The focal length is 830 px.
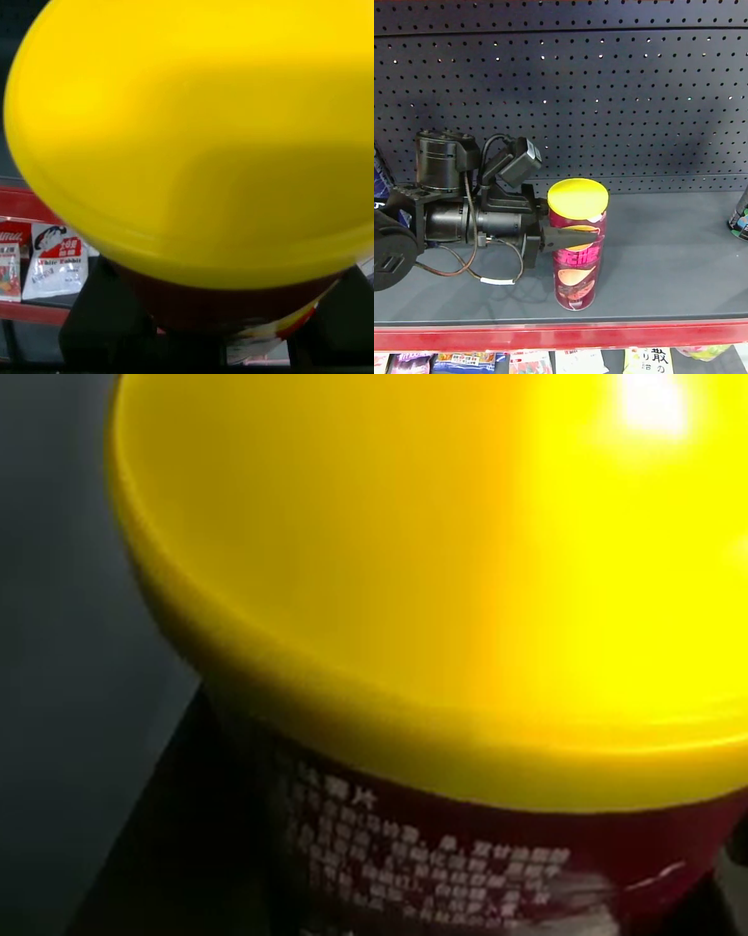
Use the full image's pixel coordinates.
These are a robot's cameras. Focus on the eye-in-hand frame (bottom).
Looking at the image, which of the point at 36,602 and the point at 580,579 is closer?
the point at 580,579

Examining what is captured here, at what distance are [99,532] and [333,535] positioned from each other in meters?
0.297

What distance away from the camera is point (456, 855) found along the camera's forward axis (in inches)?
2.43

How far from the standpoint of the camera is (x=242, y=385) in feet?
0.203

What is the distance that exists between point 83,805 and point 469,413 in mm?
229

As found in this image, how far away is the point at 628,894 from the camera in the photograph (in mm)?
70

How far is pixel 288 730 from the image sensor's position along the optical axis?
0.181 feet

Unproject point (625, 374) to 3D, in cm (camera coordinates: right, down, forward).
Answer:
(2.0, -2.2, 6.4)

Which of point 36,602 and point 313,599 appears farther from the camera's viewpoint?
point 36,602

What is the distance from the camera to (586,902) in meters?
0.069

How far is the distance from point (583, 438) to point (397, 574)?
19mm

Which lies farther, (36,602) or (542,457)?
(36,602)

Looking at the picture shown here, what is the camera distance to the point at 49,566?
0.316 m

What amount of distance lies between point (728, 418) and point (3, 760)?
0.833 ft

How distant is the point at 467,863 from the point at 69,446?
346mm

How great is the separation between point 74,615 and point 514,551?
0.275 meters

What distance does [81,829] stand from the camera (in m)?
0.253

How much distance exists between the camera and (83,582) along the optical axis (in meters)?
0.313

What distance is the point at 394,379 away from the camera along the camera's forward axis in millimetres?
62

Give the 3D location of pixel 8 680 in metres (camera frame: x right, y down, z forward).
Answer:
(-0.124, 0.009, 0.283)

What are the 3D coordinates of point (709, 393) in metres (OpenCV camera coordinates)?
(0.026, -0.021, 0.064)
